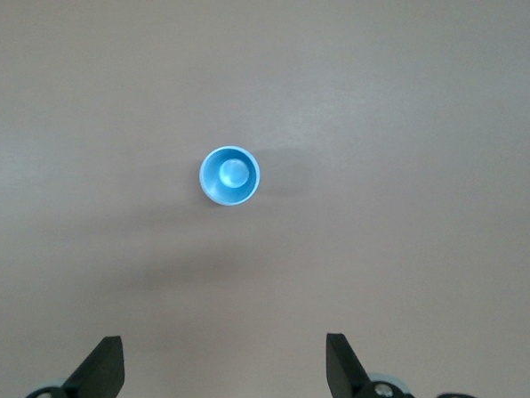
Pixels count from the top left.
How far must you still advance to be level with the light-blue cup? Roughly is fine.
Ignoring sideways offset, the light-blue cup is ahead of the fingertips along the approach axis by 40 cm.
How should the TCP move vertically in its camera image, up or down, to point straight at the light-blue cup?
Per the wrist feed, pointing the jaws at the light-blue cup needs a move up.
